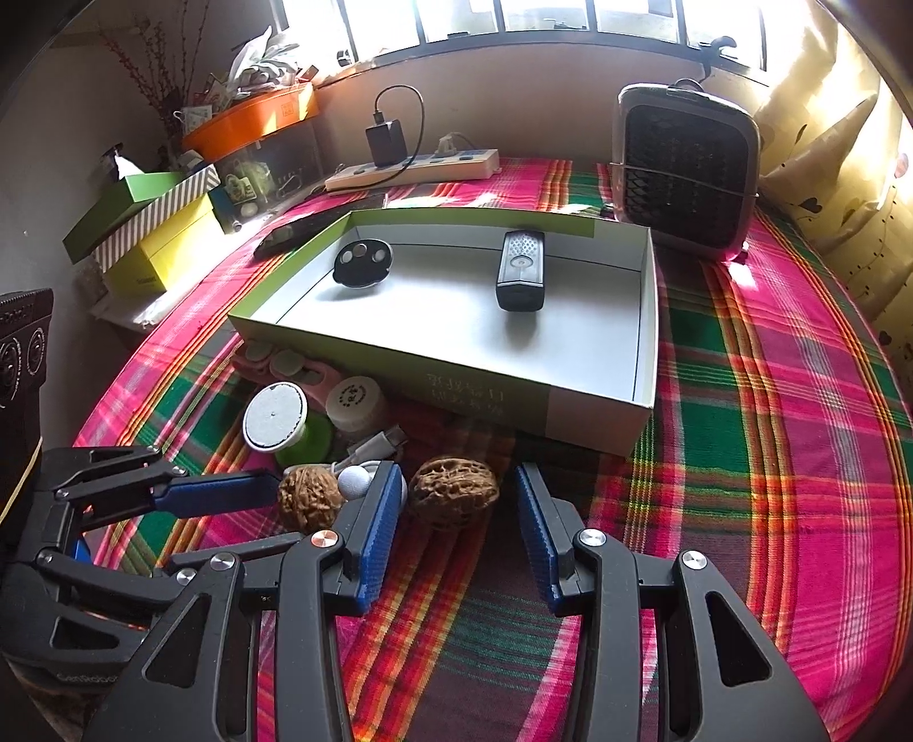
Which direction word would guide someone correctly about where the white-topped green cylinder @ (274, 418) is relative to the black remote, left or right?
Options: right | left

left

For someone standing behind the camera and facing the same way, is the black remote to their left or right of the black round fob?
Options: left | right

right

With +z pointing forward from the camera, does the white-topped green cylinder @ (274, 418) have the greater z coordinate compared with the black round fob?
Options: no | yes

no

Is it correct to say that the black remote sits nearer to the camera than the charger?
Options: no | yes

yes

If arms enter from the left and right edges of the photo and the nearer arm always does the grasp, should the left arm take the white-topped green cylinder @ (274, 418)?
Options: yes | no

yes

